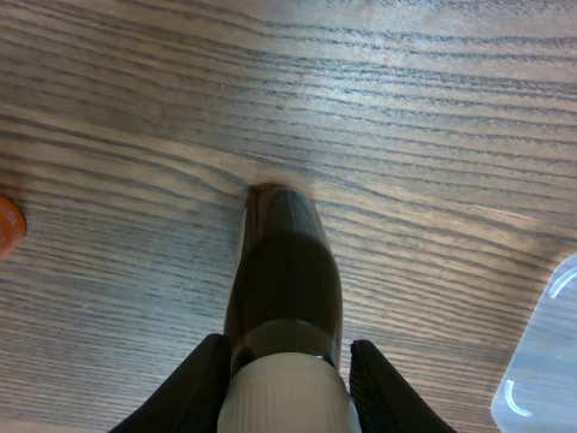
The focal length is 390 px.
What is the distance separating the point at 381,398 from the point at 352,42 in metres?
0.126

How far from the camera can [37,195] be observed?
15.9 cm

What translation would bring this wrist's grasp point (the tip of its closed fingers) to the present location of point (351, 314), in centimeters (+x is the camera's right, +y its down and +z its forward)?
(3.2, 1.4, 9.5)

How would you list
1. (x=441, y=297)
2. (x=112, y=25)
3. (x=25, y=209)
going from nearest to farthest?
(x=112, y=25) → (x=25, y=209) → (x=441, y=297)

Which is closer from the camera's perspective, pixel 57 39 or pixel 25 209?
pixel 57 39

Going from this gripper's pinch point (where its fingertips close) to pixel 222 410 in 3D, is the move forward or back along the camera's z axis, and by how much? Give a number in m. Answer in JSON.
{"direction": "back", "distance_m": 0.021}

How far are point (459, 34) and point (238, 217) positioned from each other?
113 millimetres

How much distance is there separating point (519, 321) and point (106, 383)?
8.40 inches

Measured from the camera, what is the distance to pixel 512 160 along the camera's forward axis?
16.8 centimetres

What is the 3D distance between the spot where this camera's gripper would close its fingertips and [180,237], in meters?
0.091

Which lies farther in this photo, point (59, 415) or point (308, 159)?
point (59, 415)

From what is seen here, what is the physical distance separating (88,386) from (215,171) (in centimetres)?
13.1

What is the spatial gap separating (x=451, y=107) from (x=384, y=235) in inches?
2.37

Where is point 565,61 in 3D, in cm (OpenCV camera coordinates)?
(11.1, -6.2, 15.5)

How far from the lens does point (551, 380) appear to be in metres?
0.217

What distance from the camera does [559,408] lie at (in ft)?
0.740

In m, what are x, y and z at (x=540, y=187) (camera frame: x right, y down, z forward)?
(0.113, -0.013, 0.174)

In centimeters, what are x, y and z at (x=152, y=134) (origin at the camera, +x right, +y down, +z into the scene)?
(-5.4, -3.2, 15.3)

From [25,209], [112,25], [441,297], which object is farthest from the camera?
[441,297]

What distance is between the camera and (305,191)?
0.166 meters

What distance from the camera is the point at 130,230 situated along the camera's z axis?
167 mm

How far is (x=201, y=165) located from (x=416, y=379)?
15.8cm

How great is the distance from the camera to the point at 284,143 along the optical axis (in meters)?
0.159

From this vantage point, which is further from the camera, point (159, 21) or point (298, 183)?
point (298, 183)

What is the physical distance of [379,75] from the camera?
15.2 cm

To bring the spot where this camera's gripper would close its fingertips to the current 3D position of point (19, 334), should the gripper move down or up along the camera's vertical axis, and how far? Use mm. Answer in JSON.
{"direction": "down", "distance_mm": 22}

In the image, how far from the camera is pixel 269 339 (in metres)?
0.089
